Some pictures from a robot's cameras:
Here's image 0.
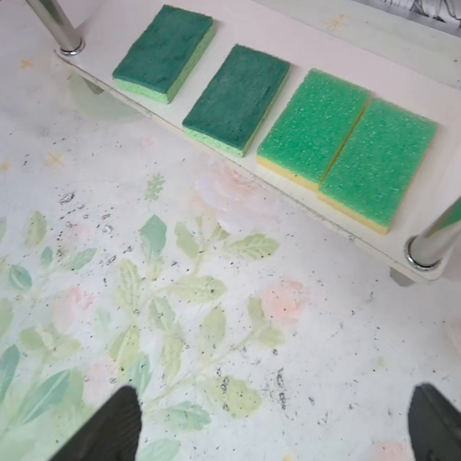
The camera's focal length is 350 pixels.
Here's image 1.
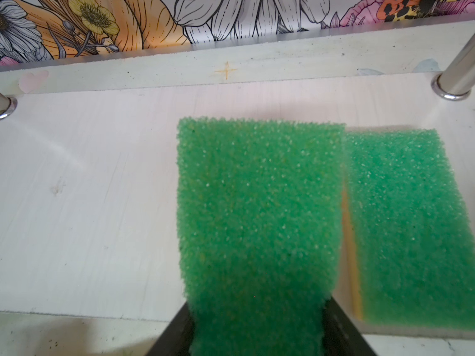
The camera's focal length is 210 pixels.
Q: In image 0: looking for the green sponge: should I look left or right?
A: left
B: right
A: A
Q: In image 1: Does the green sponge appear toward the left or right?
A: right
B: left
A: A
